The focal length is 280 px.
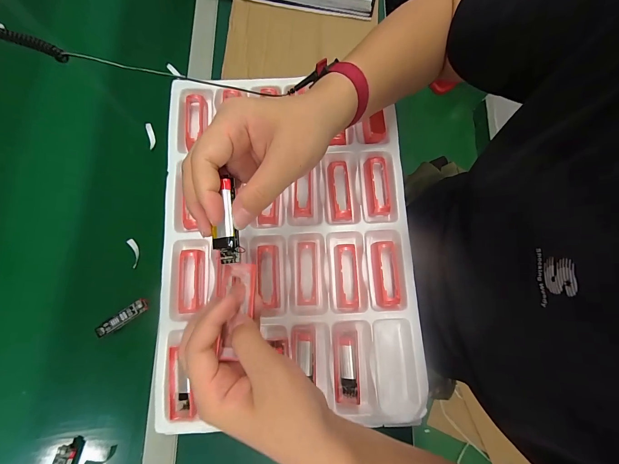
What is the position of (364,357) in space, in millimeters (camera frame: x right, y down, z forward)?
(67, 155, 350)

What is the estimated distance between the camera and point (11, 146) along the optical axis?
1.508ft

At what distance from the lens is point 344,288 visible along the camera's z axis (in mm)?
345

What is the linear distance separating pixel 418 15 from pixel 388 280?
0.30 metres

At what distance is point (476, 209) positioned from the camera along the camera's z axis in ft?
1.15

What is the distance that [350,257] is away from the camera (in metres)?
0.35

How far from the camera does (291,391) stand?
0.644ft

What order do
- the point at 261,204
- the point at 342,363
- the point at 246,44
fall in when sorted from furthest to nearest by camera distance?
the point at 246,44 > the point at 342,363 > the point at 261,204

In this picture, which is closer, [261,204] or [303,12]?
[261,204]

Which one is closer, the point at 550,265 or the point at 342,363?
the point at 550,265

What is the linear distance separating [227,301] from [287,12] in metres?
0.52

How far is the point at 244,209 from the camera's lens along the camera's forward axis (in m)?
0.21

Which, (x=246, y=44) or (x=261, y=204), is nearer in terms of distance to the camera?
(x=261, y=204)

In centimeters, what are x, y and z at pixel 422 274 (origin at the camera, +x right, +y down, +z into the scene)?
(16.1, 6.1, 40.4)

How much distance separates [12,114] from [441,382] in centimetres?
84.5

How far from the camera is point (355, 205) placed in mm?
391

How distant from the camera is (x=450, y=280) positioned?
1.225ft

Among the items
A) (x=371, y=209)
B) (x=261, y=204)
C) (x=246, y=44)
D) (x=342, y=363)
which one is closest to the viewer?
(x=261, y=204)

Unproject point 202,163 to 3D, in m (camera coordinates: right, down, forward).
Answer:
(-0.072, -0.046, 0.190)

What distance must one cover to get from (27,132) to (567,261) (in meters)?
0.72

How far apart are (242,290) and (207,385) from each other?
82 millimetres

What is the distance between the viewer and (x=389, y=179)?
0.39 metres

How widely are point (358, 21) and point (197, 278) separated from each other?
50.2 cm
